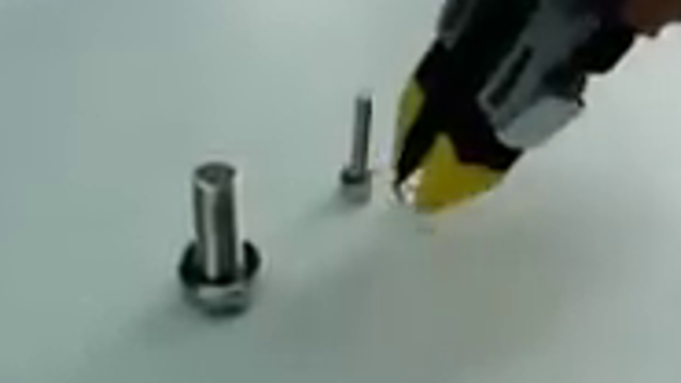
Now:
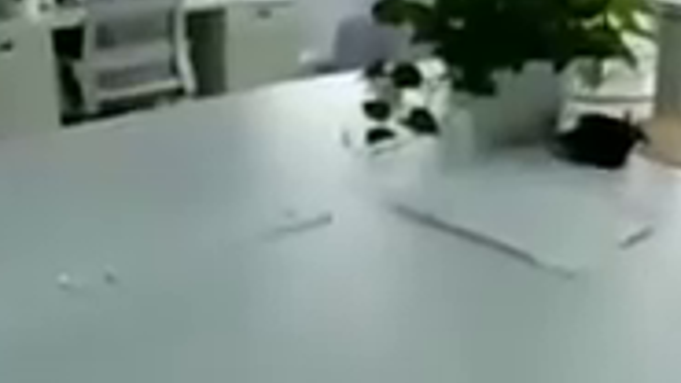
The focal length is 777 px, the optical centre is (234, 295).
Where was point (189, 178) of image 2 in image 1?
out of view
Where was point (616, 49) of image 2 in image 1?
out of view
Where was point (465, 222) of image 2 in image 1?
out of view
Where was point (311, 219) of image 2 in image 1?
out of view
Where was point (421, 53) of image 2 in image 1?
out of view
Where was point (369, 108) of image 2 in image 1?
out of view
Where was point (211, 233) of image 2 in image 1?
out of view
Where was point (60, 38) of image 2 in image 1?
out of view
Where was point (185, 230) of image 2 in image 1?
out of view
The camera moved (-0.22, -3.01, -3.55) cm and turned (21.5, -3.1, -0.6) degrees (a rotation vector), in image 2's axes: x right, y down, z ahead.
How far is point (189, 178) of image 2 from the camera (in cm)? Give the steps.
In image 1: out of view, so can't triangulate
Depth by eye ≈ 98.7 cm
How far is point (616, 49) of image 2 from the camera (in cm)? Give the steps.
In image 1: out of view, so can't triangulate
Depth by eye ≈ 99.4 cm
